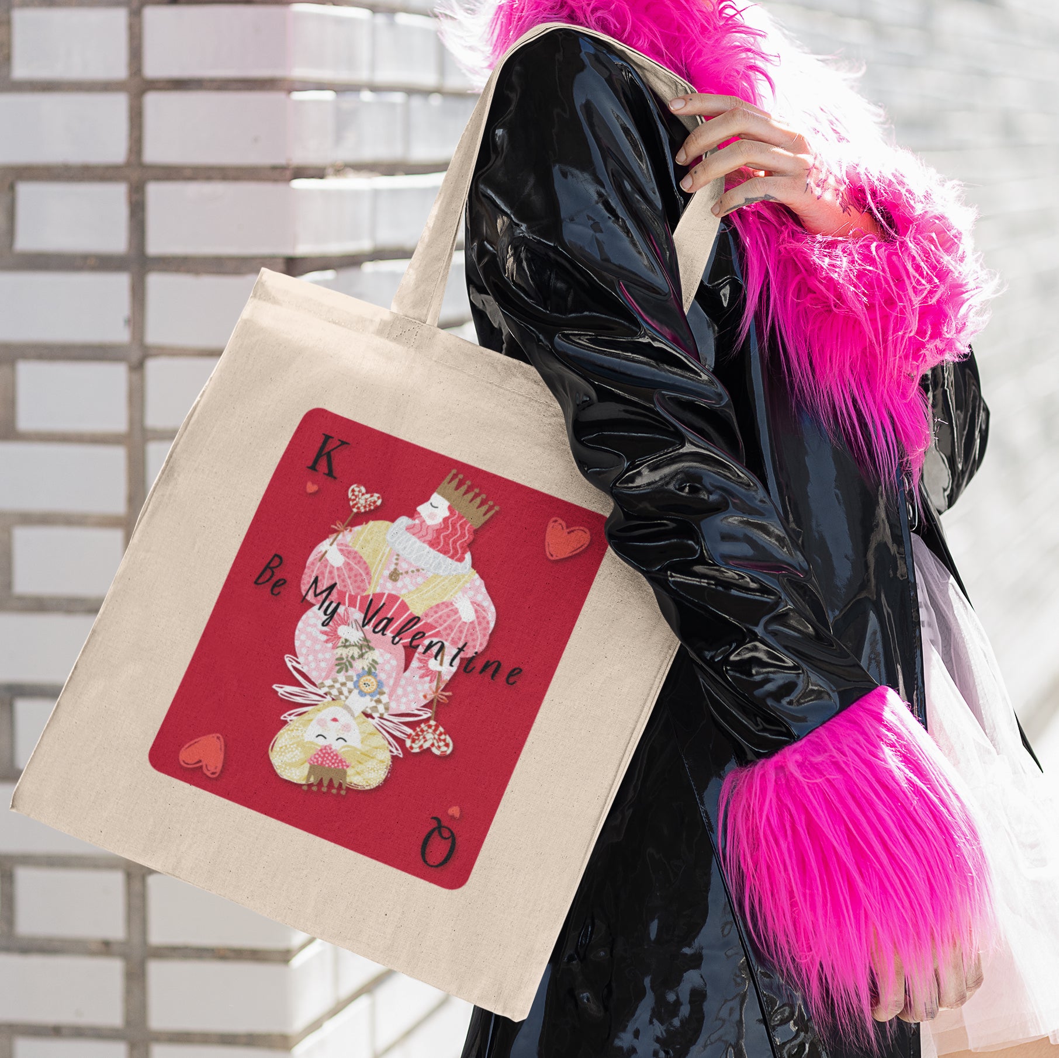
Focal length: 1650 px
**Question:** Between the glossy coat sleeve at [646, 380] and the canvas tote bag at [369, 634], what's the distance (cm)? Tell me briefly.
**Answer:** 27.3 cm or so.

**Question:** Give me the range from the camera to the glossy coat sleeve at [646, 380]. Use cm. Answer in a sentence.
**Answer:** It's about 108.4 cm away.

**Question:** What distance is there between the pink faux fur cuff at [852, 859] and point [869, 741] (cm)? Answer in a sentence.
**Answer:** I get 8.2 cm.

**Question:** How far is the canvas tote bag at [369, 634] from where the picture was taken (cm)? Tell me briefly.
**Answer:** Around 117.3 cm.

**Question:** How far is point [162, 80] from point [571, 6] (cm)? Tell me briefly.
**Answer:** Looks like 52.8 cm.

